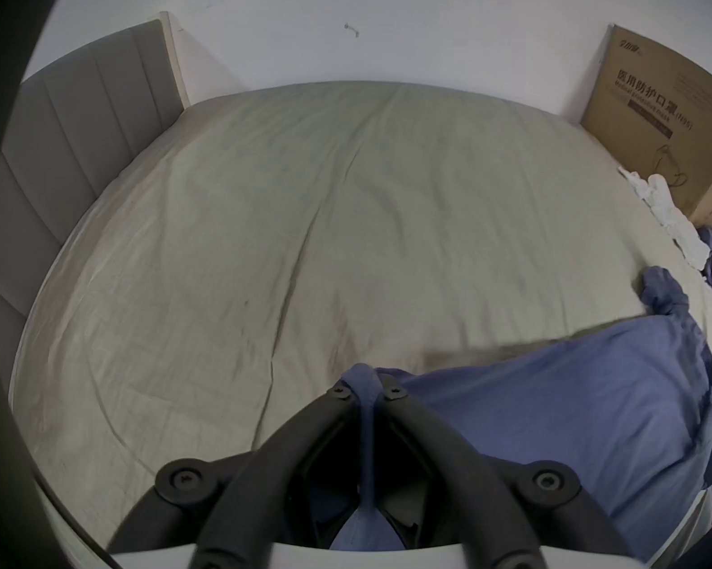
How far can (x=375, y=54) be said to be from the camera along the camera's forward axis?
1.784 feet

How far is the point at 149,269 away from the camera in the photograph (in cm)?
23.4

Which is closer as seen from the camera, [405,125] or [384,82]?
[405,125]

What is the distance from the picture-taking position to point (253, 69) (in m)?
0.569

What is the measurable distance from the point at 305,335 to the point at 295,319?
0.017 metres

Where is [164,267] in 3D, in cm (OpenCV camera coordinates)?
(-21.4, -1.5, 23.5)

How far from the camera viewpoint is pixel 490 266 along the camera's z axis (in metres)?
0.232

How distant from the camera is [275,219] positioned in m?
0.268

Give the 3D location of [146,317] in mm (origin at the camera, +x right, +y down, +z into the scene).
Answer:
(-213, 37, 203)

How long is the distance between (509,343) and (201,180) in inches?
17.38

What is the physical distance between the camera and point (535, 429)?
0.487 feet

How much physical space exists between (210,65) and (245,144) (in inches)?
22.08

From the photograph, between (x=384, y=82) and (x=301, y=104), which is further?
(x=384, y=82)

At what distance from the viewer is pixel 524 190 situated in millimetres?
305

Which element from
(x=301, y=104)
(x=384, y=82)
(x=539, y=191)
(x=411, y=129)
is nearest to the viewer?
(x=539, y=191)

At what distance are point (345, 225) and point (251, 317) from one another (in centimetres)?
13.2

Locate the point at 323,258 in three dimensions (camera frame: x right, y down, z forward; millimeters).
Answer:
(-30, -24, 239)

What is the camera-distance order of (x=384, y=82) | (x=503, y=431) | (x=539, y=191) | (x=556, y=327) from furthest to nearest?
(x=384, y=82) > (x=539, y=191) > (x=556, y=327) > (x=503, y=431)

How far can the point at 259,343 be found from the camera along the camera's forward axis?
0.195 metres

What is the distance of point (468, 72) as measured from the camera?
0.559 m

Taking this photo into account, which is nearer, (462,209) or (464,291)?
(464,291)

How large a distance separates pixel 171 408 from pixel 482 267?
312 mm

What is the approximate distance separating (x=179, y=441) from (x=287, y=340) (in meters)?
0.129
